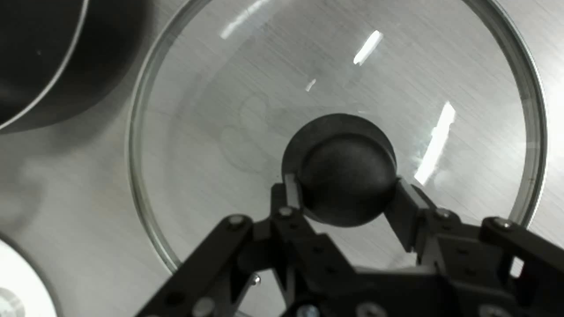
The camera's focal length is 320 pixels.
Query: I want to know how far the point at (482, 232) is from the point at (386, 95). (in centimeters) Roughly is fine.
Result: 19
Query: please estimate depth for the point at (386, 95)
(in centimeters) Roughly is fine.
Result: 29
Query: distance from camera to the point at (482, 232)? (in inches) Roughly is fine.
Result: 5
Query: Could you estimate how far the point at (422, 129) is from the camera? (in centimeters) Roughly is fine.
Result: 29
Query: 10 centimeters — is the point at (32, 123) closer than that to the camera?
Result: no
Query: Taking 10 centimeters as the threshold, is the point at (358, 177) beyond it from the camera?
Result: yes
